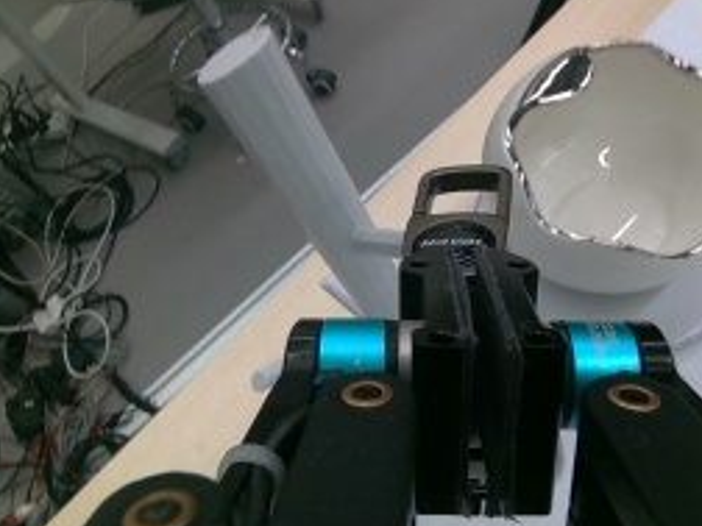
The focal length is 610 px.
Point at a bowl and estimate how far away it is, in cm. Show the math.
Location: (614, 137)
Opposite edges: (588, 47), (655, 286)
Apparent size = √((655 - 588)² + (286 - 47)²) = 248 px
True size ≈ 12.6 cm
Distance from the camera = focal length × true size / apparent size = 610 × 12.6 / 248 = 31.0 cm
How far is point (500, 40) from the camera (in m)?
1.476
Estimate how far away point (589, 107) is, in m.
0.325
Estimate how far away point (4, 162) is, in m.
1.410
